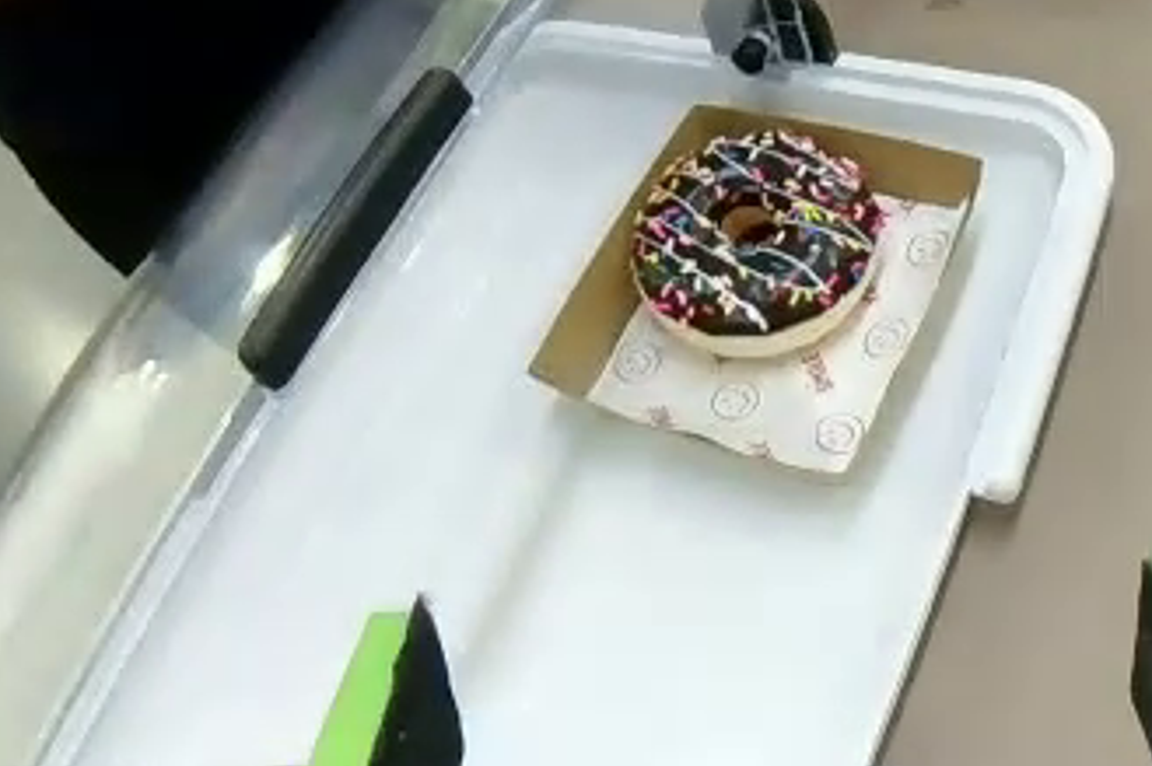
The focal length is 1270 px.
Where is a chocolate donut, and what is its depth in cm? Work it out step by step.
Pixel: (758, 232)
Edge pixels: (649, 189), (859, 294)
Span in pixels = √((859 − 649)² + (294 − 189)²) = 235 px
Real span ≈ 9.3 cm
Distance from the camera = focal length × real span / span in pixels = 1270 × 9.3 / 235 = 50.3 cm
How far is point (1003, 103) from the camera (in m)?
0.504
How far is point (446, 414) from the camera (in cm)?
49.0
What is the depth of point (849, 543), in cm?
42.2
